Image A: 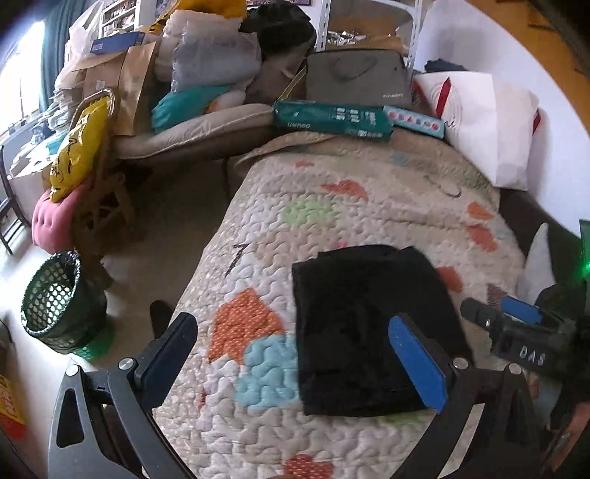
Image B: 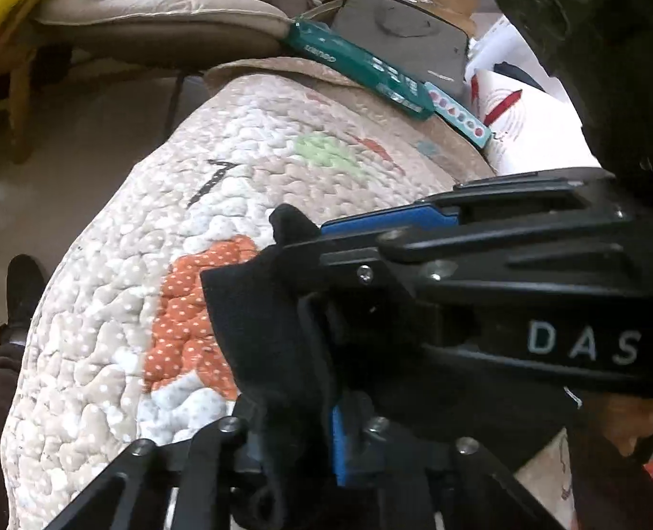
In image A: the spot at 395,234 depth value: 0.361 m
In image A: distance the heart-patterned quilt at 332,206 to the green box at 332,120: 0.298 m
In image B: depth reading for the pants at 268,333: 0.094 m
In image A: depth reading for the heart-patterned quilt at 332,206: 0.388 m
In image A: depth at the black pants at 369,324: 0.196 m
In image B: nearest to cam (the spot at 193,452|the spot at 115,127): The spot at 193,452
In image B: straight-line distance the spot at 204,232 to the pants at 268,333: 0.097 m
